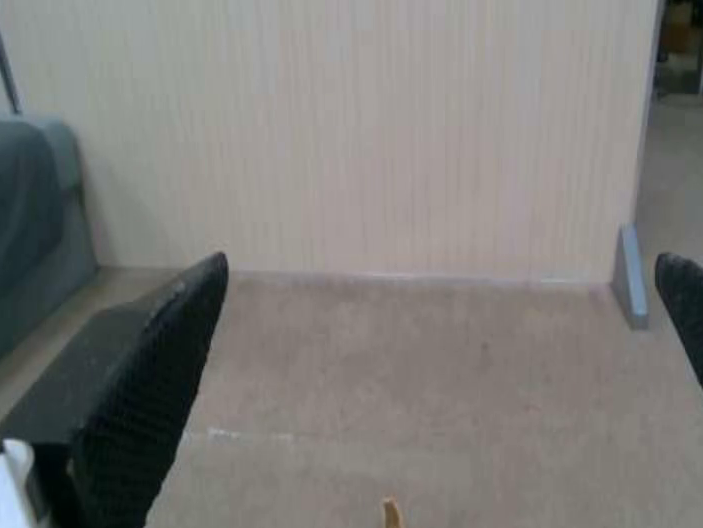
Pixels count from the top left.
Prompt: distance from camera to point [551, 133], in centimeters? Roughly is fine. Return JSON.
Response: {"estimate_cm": 94}

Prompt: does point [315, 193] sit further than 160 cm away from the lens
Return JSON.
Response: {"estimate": false}

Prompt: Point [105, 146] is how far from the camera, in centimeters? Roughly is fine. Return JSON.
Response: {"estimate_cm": 115}

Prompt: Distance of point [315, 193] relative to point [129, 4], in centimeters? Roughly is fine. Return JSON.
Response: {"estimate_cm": 47}

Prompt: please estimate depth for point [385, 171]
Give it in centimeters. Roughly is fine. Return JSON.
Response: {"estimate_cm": 105}

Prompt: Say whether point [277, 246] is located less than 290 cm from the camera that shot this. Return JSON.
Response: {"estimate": true}

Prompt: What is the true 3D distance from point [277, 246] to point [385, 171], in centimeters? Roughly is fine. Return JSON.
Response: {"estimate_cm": 30}

